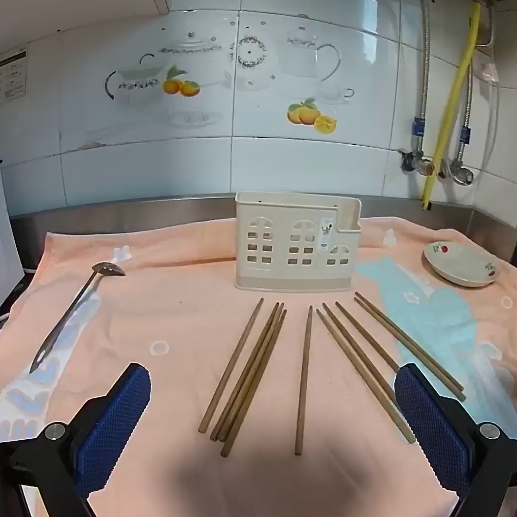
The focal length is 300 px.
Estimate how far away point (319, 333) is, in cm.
40.0
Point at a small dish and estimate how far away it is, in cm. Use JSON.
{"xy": [465, 266], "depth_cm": 58.9}
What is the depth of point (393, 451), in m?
0.24
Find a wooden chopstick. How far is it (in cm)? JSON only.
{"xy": [367, 376], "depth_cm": 33.1}
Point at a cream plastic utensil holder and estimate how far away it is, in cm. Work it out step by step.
Location: (295, 241)
Endpoints: (237, 242), (358, 242)
Apparent size = 358 − 237 = 121 px
Physical size ≈ 18.7 cm
Depth = focal length × physical size ÷ apparent size = 300 × 18.7 ÷ 121 = 46.4 cm
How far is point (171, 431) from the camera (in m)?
0.26
